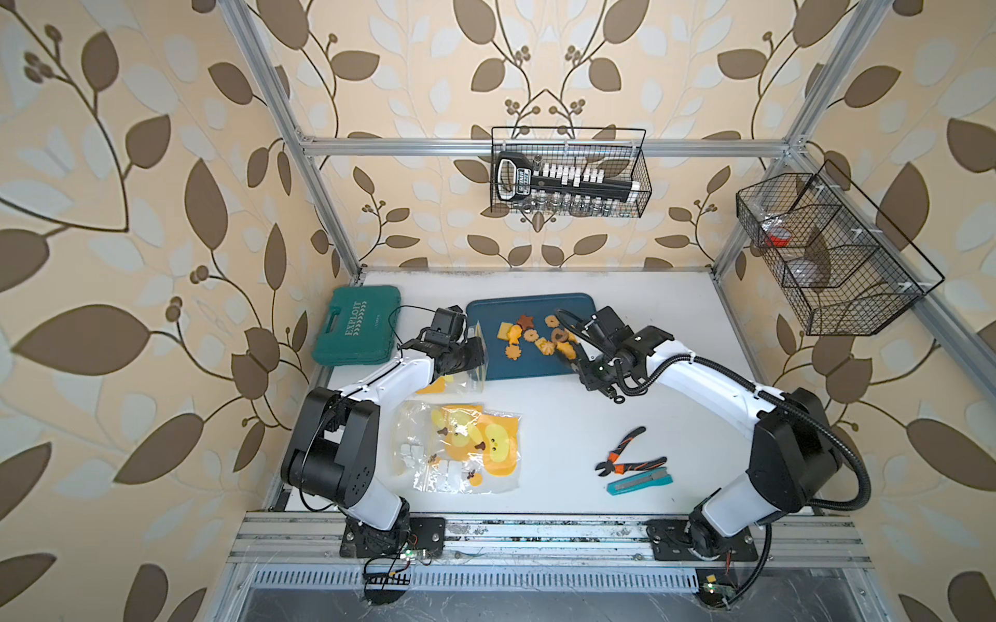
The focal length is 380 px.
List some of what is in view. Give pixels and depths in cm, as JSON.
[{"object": "clear resealable duck bag", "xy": [469, 382], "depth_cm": 91.2}, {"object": "orange black pliers", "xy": [611, 465], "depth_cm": 83.6}, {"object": "stack of duck bags", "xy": [454, 448], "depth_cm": 85.4}, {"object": "green plastic tool case", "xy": [361, 322], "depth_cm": 103.6}]
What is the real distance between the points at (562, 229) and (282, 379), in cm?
84.4
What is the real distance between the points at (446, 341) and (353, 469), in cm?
31.3
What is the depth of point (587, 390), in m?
0.774
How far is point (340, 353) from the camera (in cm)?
97.8
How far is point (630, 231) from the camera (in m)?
1.159
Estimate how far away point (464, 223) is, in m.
1.133
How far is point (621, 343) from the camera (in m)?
0.642
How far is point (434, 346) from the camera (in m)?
0.687
